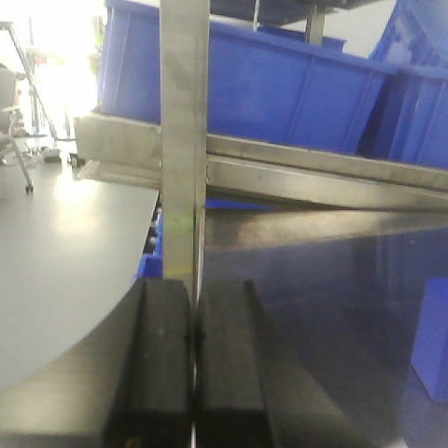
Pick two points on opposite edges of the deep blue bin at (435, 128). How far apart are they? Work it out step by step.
Actual size: about 14.2 cm
Endpoints: (430, 165), (445, 70)
Size in pixels = sqrt((445 - 430)^2 + (165 - 70)^2) = 96 px
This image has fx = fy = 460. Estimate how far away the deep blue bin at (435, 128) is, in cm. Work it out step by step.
Distance = focal length * actual size / size in pixels = 460 * 14.2 / 96 = 68.0 cm
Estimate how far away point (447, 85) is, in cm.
68.2
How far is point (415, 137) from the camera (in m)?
0.710
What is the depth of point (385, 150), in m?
0.754
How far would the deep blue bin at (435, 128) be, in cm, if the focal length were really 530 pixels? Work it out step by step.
Distance = focal length * actual size / size in pixels = 530 * 14.2 / 96 = 78.4 cm
